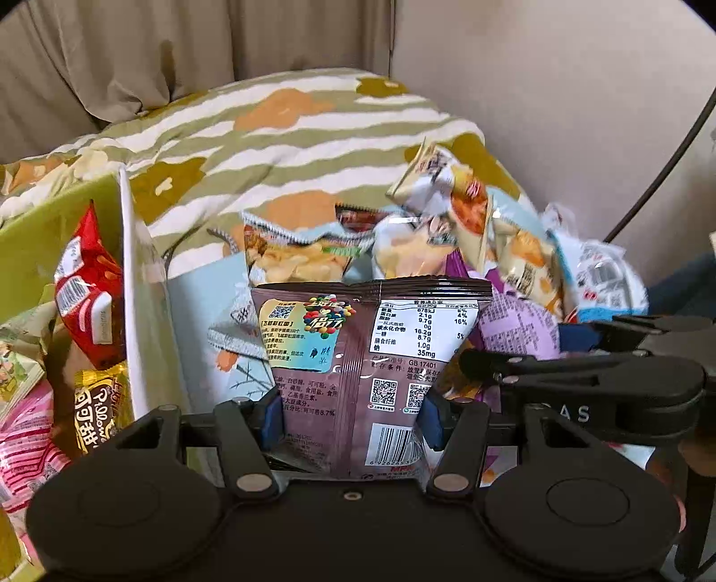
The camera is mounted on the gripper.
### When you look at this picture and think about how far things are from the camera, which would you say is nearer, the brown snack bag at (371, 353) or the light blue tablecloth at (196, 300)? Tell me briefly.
The brown snack bag, it seems.

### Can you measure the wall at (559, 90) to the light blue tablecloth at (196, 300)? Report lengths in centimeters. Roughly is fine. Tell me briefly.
Just about 94 cm.

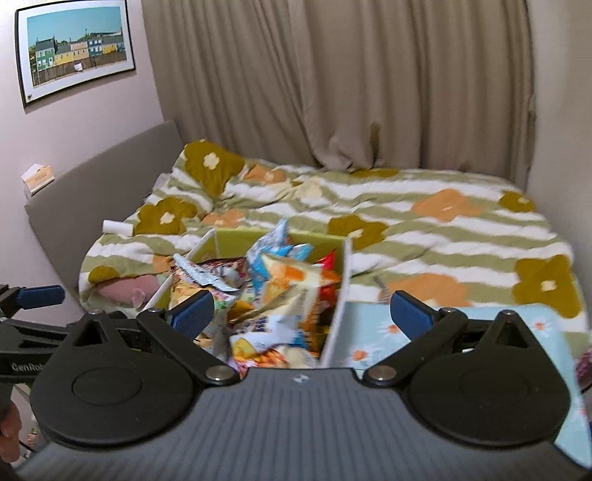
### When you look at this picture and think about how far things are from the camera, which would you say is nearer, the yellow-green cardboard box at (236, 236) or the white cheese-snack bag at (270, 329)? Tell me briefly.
The white cheese-snack bag, it seems.

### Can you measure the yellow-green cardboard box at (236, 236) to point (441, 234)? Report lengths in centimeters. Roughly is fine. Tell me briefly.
Just about 69 cm.

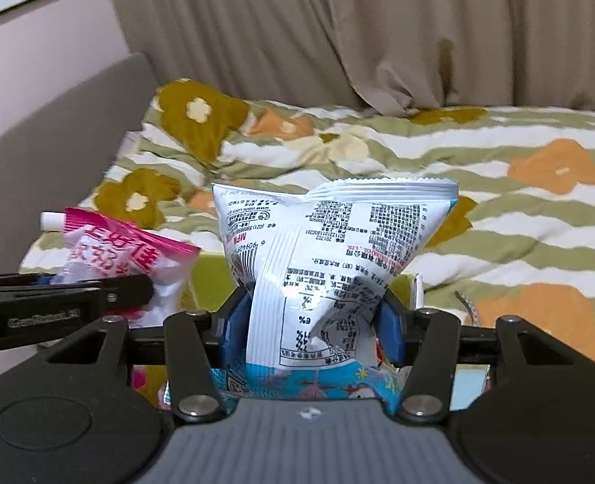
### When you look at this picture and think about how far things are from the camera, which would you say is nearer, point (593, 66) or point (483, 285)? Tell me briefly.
Point (483, 285), it seems.

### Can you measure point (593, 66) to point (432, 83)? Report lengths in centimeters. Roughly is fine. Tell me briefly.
Just about 59 cm.

